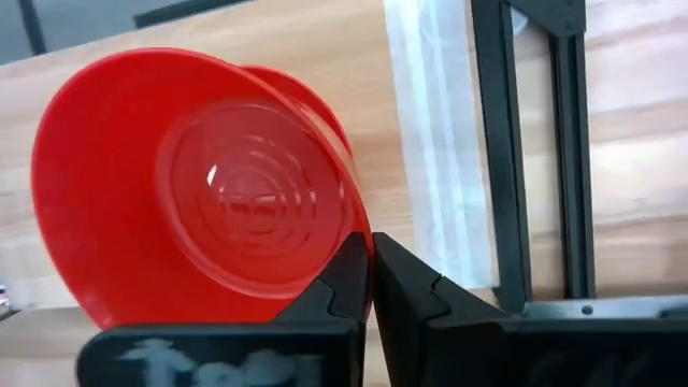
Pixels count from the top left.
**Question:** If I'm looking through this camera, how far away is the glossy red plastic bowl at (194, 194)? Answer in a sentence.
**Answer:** Seen from the camera, the glossy red plastic bowl at (194, 194) lies at a depth of 0.153m.

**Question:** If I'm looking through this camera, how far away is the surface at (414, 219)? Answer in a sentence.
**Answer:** Seen from the camera, the surface at (414, 219) lies at a depth of 0.220m.

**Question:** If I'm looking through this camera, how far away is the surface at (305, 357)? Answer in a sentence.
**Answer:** Seen from the camera, the surface at (305, 357) lies at a depth of 0.034m.

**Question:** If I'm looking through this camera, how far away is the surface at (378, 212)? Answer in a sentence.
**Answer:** Seen from the camera, the surface at (378, 212) lies at a depth of 0.224m.

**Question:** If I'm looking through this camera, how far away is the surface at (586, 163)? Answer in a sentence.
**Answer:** Seen from the camera, the surface at (586, 163) lies at a depth of 0.317m.

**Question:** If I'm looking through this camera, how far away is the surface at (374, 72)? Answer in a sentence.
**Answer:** Seen from the camera, the surface at (374, 72) lies at a depth of 0.206m.

